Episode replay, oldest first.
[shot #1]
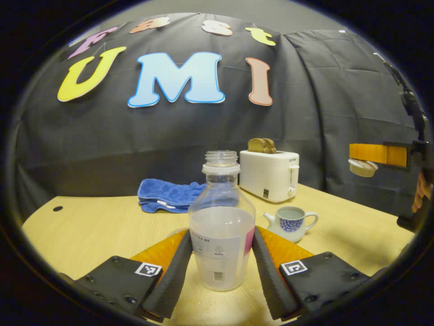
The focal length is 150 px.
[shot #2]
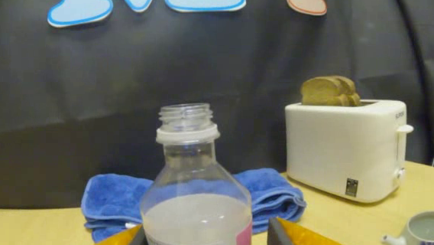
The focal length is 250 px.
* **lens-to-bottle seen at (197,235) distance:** 0.109 m.
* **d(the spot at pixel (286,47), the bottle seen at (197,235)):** 0.440 m.
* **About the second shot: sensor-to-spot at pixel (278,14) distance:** 0.439 m.
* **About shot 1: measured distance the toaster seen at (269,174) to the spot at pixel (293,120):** 0.436 m.
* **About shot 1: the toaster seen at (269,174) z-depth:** 0.428 m.
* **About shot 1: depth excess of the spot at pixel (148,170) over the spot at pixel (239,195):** 0.390 m.
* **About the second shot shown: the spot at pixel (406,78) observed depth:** 0.536 m.
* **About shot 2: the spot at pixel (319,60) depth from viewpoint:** 0.484 m.
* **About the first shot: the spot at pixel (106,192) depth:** 0.483 m.
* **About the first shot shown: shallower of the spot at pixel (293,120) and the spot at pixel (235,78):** The spot at pixel (235,78).
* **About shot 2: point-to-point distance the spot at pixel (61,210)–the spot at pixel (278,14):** 0.619 m.
